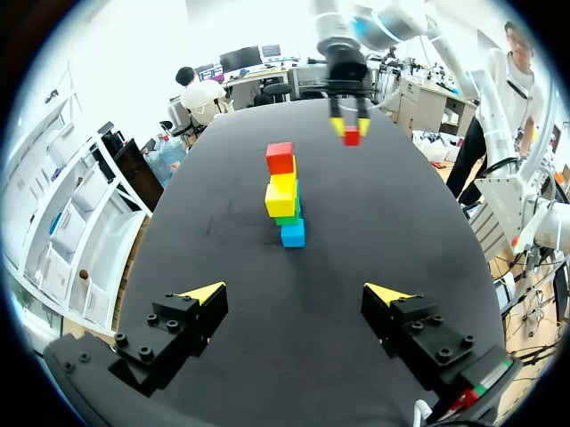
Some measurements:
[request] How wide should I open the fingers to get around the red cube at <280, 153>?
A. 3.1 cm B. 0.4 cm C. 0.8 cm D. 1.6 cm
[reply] A
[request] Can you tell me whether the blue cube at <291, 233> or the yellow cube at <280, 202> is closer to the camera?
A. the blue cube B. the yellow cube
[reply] B
